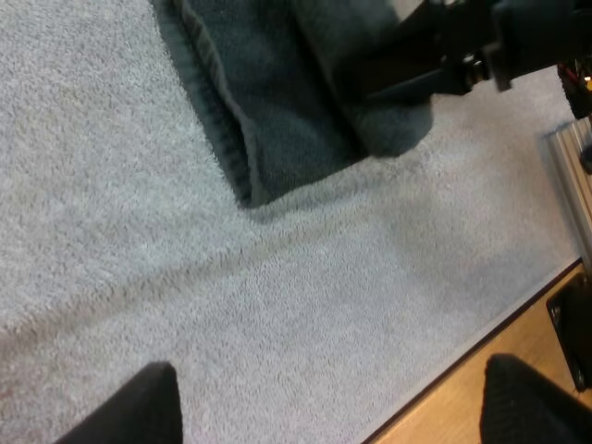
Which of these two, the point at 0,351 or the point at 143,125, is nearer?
the point at 0,351

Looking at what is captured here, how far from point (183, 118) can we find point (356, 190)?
13.2 cm

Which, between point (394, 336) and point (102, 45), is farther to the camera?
point (394, 336)

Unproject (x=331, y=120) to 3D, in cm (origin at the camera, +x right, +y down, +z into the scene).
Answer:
(1.6, -7.3, 37.0)

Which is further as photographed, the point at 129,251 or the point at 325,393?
the point at 325,393

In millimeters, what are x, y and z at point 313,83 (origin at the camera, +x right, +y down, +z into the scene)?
(4, -96, 365)

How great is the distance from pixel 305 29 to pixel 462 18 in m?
0.111

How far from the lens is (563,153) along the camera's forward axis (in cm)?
55.8

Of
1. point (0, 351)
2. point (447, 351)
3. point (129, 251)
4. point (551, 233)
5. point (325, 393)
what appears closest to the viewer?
point (0, 351)

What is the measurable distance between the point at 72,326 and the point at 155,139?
108 millimetres

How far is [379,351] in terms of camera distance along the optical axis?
379mm

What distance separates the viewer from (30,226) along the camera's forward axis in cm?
26.3

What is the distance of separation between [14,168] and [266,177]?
131mm

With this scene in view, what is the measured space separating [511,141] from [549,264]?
11.8cm

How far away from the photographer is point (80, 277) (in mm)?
272

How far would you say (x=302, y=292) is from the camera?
349 millimetres

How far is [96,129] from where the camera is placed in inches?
11.46

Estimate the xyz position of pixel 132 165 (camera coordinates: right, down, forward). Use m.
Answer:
(-0.092, -0.035, 0.299)

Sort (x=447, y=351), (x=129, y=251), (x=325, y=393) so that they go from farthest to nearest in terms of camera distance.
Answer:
(x=447, y=351) → (x=325, y=393) → (x=129, y=251)

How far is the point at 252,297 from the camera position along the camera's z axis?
0.327m

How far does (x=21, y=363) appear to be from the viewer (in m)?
0.250

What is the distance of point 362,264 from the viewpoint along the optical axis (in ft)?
1.260

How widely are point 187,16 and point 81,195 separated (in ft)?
0.397
